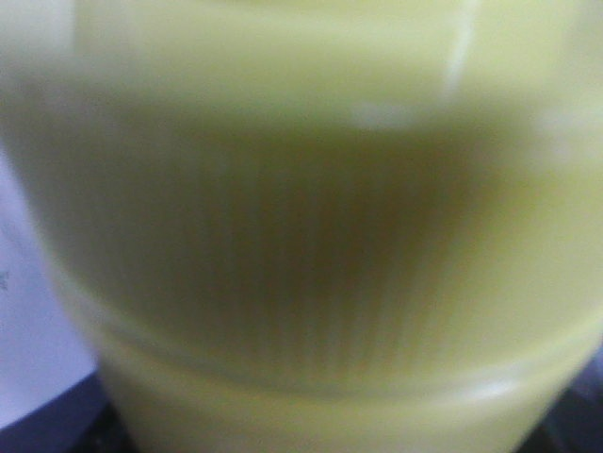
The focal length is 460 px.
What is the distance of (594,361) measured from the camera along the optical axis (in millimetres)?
145

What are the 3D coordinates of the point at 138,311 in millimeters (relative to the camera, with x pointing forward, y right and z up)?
(114, -39, -23)

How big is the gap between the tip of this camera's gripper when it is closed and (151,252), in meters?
0.05

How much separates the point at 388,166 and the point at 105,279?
81 millimetres

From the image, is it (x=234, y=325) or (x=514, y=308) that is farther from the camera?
(x=514, y=308)

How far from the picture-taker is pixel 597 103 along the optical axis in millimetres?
233

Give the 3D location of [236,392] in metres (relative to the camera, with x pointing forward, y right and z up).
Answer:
(0.091, -0.012, -0.034)

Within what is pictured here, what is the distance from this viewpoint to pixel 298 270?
10.5 cm

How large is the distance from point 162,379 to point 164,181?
5.6 cm

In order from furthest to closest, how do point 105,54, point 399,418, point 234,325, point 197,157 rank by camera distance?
point 105,54 → point 197,157 → point 234,325 → point 399,418

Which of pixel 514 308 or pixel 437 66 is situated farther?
pixel 437 66

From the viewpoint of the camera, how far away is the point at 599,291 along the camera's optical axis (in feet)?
0.56

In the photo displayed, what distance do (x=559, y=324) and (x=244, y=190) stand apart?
0.431 ft

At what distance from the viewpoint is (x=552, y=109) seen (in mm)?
232

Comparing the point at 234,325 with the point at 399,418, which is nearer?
the point at 399,418

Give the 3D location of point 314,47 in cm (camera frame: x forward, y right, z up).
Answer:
(25.2, 0.8, 9.1)

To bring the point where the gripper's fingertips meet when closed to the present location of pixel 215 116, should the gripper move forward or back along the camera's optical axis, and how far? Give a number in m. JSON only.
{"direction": "forward", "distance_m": 0.022}

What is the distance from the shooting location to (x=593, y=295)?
172 mm

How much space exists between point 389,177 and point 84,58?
0.598 feet

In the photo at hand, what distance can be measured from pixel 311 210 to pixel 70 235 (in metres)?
0.07

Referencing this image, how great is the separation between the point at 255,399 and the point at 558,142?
7.63 inches

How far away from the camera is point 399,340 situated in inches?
3.66

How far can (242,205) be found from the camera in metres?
0.11

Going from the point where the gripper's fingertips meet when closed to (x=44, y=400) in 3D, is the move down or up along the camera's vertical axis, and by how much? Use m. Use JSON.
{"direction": "down", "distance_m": 0.068}

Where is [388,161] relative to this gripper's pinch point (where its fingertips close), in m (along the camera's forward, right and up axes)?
(0.002, 0.020, 0.046)

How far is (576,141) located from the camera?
8.63 inches

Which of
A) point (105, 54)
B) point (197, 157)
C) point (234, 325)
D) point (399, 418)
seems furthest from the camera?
point (105, 54)
